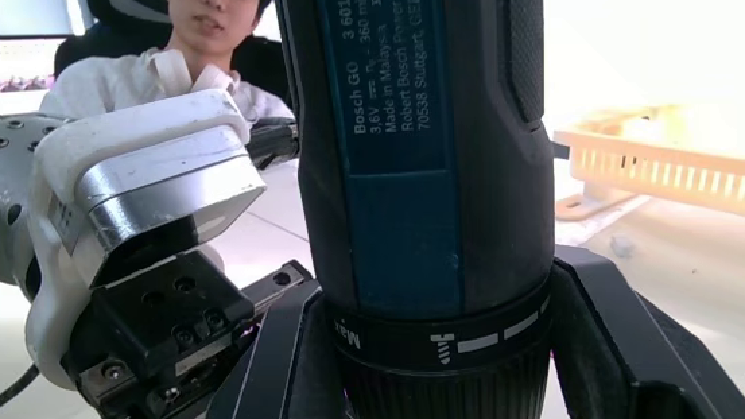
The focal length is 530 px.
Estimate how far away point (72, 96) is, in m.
0.983
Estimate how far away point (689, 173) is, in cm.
43.0
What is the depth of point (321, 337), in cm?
8.5
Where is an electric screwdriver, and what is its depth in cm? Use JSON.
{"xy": [411, 28], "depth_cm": 6.1}
